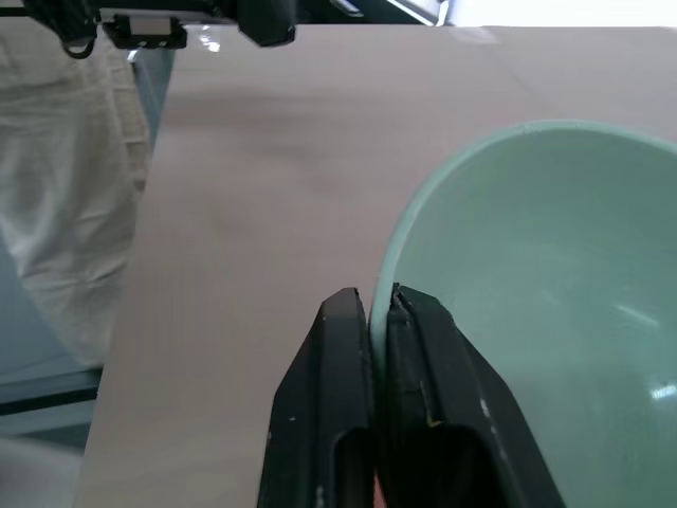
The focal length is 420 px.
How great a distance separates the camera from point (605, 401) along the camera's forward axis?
4.91 inches

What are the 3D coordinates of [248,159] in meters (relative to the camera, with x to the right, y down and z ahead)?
(-0.066, -0.073, 0.326)

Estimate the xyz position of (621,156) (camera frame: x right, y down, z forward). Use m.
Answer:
(0.076, -0.025, 0.108)

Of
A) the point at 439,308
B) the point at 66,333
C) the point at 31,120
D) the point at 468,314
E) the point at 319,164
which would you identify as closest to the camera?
the point at 439,308

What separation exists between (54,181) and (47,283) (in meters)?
0.217

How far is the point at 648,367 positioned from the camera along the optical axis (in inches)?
4.96

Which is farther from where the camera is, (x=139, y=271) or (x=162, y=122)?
(x=162, y=122)

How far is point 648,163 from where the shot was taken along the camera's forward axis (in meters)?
0.108

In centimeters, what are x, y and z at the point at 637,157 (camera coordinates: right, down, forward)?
(7.9, -2.5, 10.8)

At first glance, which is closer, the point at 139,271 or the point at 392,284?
the point at 392,284

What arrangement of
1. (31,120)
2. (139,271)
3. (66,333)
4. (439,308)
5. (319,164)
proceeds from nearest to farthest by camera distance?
(439,308) < (139,271) < (319,164) < (31,120) < (66,333)

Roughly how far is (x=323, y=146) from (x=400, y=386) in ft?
0.988

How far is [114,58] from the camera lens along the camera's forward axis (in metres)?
0.655

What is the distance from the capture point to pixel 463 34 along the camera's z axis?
1.878 feet

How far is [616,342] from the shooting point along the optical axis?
0.128m

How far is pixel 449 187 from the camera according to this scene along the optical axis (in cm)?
9.1

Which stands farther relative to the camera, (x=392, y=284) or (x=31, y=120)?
(x=31, y=120)

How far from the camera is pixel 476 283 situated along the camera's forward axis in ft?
0.398

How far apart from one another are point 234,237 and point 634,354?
0.705 feet

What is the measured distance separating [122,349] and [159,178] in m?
0.140

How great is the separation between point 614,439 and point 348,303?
103 millimetres

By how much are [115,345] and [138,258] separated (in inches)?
2.33

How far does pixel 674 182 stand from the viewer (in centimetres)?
10.7
